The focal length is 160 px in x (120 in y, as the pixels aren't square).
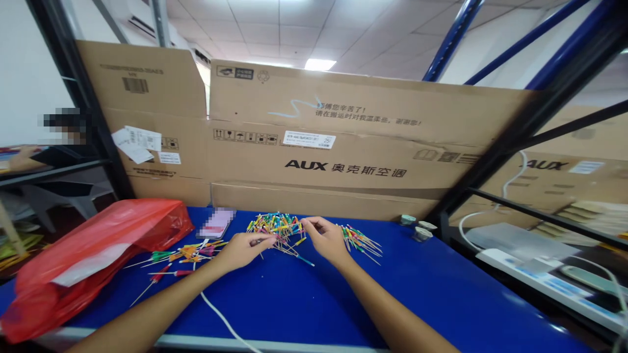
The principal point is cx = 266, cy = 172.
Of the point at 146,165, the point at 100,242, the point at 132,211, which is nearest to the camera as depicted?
the point at 100,242

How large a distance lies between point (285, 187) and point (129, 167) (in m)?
0.538

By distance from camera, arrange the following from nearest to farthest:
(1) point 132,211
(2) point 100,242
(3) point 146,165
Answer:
1. (2) point 100,242
2. (1) point 132,211
3. (3) point 146,165

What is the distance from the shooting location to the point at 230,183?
0.541 m

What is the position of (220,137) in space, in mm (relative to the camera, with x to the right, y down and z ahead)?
(-132, -135, 452)

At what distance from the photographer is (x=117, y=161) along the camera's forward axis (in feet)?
1.682

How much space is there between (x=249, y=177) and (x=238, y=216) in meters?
0.191

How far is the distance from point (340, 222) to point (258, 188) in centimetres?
35.3

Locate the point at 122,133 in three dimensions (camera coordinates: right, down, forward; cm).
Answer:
(-42.2, -15.3, 46.0)

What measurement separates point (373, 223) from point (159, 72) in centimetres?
90.0

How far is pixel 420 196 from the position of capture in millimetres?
573

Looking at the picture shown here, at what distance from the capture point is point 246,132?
0.444 metres

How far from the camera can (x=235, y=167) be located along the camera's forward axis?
20.17 inches

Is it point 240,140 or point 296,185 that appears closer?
point 240,140

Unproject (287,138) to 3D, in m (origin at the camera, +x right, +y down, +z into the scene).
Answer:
(0.061, -0.132, 0.448)

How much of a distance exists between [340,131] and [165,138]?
50.8 centimetres

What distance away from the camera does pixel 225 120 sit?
42.8cm

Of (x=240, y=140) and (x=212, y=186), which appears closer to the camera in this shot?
(x=240, y=140)

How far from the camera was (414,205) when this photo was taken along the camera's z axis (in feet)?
1.911

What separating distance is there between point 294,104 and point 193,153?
343mm

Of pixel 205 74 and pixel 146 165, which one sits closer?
pixel 205 74

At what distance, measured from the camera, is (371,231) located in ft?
1.819

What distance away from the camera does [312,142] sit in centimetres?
45.6
